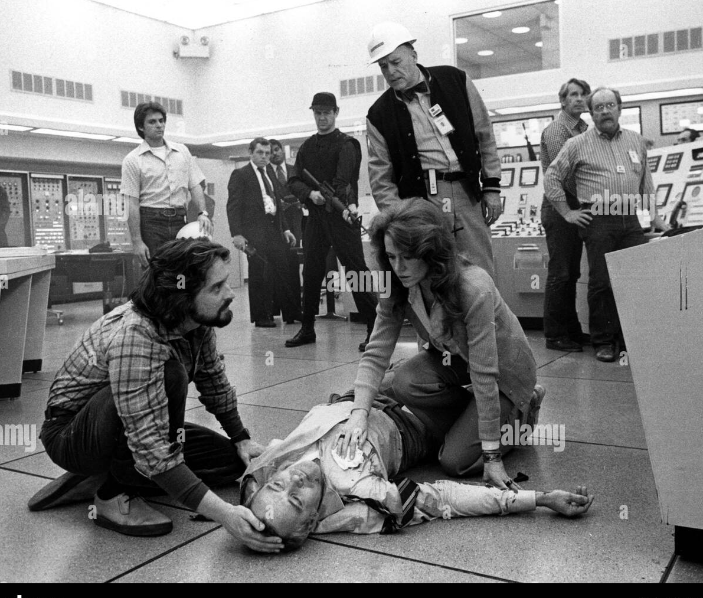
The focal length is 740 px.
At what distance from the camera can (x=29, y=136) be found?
34.7 ft

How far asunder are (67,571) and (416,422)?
110 centimetres

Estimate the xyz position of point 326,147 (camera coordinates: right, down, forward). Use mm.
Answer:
(-177, -1059, 5182)

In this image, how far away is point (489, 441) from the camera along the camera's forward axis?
2045 millimetres

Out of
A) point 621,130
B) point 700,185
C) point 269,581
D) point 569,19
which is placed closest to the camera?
point 269,581

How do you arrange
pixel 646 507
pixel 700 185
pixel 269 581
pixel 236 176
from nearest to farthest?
pixel 269 581 → pixel 646 507 → pixel 700 185 → pixel 236 176

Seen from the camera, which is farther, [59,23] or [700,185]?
[59,23]

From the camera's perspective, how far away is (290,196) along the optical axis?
727 centimetres

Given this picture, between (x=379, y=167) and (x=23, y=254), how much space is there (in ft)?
6.32

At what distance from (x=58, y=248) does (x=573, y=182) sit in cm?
902

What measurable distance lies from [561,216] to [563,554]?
3016mm

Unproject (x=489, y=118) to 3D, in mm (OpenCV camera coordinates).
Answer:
(606, -795, 3264)

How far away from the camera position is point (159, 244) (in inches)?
178

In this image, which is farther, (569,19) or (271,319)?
(569,19)

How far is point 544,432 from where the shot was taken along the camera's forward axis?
2.74 metres

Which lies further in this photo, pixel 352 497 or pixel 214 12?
pixel 214 12

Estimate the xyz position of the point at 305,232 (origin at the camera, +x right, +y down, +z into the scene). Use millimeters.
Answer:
(-318, -461, 5132)

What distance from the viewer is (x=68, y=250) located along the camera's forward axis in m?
10.6

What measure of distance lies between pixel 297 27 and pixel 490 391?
1004 cm

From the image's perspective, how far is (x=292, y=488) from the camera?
173 centimetres

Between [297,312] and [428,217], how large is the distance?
15.3ft

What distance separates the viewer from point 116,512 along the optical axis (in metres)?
1.93

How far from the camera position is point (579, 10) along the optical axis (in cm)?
894
